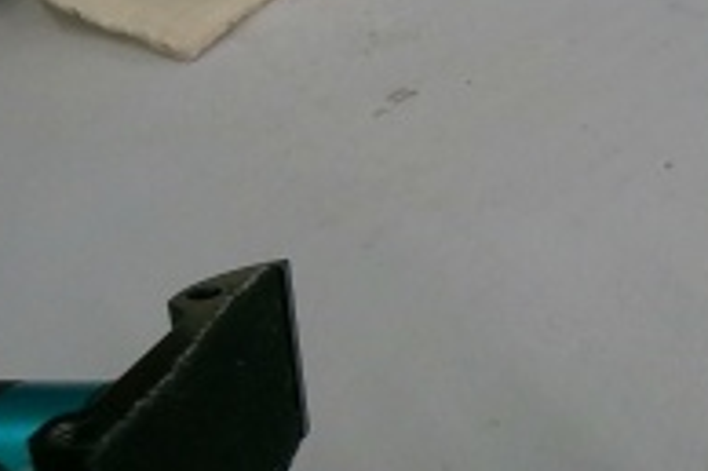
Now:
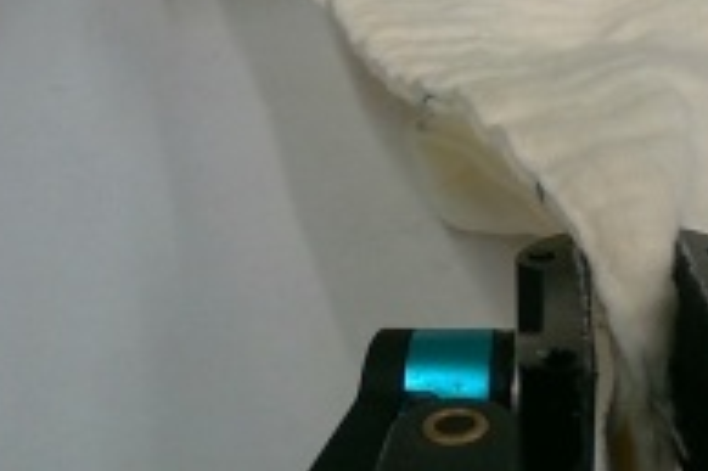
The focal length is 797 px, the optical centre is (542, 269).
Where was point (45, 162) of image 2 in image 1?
out of view
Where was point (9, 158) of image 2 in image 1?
out of view
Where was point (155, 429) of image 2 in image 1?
hidden
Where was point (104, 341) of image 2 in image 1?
hidden
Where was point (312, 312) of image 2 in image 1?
hidden
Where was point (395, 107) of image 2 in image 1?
hidden
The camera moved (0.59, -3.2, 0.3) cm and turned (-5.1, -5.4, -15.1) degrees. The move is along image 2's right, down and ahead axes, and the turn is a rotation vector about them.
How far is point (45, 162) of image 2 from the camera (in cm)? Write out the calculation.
Same point in image 1: out of view, so can't triangulate
Depth ~ 20.8 cm
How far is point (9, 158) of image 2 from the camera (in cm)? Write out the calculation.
Same point in image 1: out of view, so can't triangulate
Depth ~ 20.9 cm
